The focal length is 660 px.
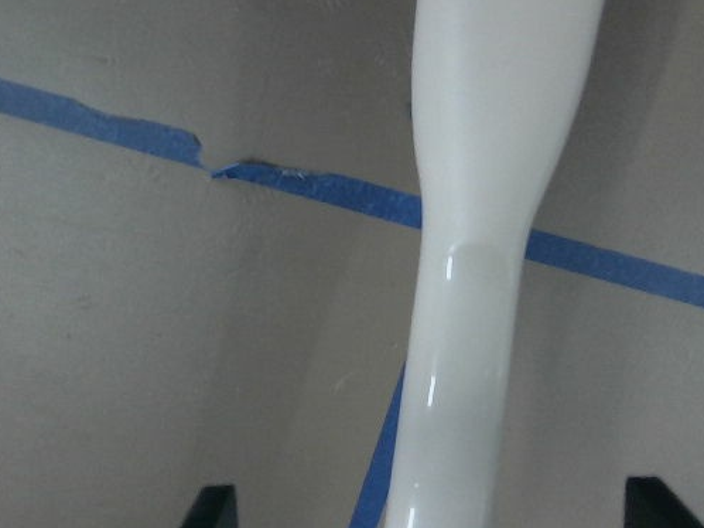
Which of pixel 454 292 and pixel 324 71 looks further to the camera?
pixel 324 71

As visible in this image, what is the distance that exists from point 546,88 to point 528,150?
0.044ft

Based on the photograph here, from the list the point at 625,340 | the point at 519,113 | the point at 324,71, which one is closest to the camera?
the point at 519,113

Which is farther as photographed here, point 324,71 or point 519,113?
point 324,71

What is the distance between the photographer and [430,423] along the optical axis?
14.5 centimetres

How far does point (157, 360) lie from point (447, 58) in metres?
0.14

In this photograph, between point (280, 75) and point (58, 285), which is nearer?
point (280, 75)

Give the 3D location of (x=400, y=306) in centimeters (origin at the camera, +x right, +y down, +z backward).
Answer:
(1.6, 1.4, -21.0)

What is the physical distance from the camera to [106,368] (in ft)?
0.74

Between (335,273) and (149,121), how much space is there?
0.07m

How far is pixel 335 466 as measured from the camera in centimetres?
23.2

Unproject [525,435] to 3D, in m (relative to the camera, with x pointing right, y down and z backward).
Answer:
(0.059, 0.059, -0.223)

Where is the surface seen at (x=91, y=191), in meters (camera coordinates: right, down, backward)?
(-0.080, -0.022, -0.205)

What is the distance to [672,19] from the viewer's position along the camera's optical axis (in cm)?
17.7

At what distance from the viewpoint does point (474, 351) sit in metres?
0.14

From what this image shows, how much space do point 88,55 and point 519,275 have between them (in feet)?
0.45

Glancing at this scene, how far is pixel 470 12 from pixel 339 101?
65 mm

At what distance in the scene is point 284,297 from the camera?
212mm

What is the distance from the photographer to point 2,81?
195mm

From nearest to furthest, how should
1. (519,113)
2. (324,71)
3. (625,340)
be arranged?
(519,113), (324,71), (625,340)

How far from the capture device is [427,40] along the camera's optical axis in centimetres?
13.6

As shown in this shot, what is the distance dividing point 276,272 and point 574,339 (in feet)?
0.32

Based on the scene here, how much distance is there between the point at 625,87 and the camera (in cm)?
18.4
